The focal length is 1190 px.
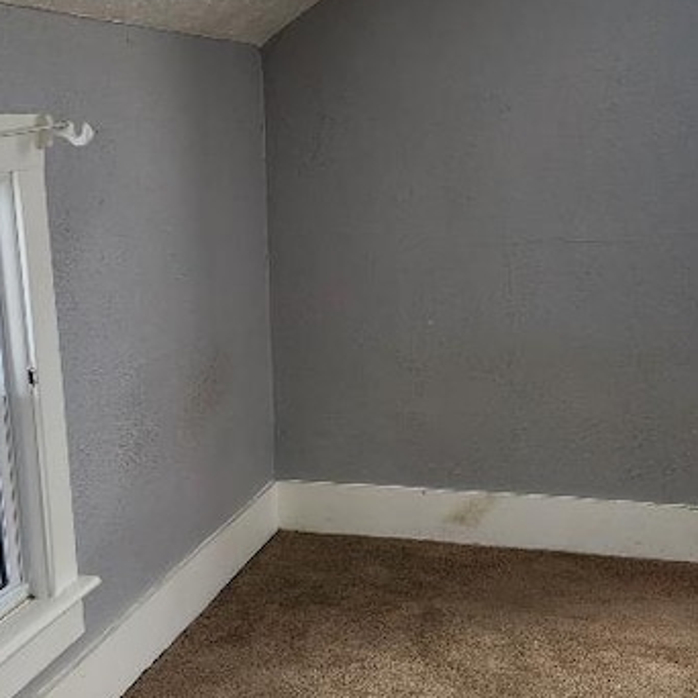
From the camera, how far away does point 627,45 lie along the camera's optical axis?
324 centimetres

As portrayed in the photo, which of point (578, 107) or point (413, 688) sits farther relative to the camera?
point (578, 107)

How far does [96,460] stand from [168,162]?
760mm

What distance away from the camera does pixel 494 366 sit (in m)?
3.46

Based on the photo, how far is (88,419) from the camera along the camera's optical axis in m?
2.49

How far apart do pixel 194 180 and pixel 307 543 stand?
1197 mm

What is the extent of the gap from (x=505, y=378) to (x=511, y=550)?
51cm

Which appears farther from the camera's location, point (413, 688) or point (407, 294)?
point (407, 294)

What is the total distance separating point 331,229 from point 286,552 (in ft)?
3.17

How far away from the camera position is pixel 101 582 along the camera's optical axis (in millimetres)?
2539

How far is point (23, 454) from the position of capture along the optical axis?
2.26m

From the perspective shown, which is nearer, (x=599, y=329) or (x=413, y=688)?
(x=413, y=688)

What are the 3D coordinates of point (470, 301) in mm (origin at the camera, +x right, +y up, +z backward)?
(347, 135, -3451)

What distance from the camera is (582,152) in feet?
10.9

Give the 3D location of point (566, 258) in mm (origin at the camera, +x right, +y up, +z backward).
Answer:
(602, 249, -3364)

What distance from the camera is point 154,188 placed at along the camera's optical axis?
9.11ft

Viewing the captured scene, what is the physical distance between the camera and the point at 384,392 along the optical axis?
3574 mm

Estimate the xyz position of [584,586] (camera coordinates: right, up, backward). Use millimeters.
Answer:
(644, -650, -3234)

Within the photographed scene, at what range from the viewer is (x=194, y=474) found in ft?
10.1

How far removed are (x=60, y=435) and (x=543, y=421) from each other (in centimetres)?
160

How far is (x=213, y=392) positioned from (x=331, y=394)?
54 cm
